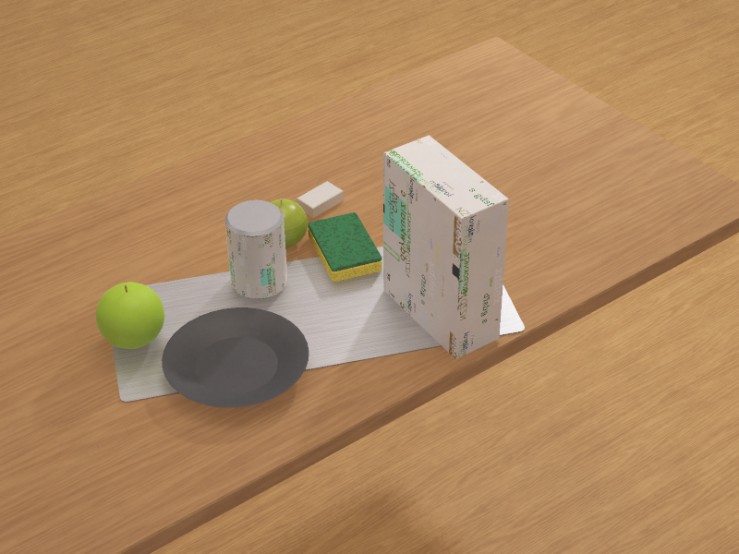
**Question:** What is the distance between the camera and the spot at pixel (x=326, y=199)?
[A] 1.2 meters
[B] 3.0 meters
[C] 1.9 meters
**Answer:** [C]

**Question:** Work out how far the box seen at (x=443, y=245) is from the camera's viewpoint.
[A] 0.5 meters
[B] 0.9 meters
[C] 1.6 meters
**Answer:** [C]

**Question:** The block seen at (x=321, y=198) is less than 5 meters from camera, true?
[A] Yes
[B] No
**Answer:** [A]

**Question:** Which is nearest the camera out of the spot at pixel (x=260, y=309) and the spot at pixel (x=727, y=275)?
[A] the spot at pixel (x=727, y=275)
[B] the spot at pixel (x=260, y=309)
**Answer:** [B]

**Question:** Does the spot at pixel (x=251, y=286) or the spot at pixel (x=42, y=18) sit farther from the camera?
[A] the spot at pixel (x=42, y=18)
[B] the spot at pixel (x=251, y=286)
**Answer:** [A]

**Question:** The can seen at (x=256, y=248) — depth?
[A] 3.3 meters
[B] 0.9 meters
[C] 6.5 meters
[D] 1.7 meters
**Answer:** [D]

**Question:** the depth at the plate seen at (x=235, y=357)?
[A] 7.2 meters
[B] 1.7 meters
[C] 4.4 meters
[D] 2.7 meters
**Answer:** [B]

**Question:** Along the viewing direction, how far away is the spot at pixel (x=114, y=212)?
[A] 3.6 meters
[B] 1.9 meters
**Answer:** [B]

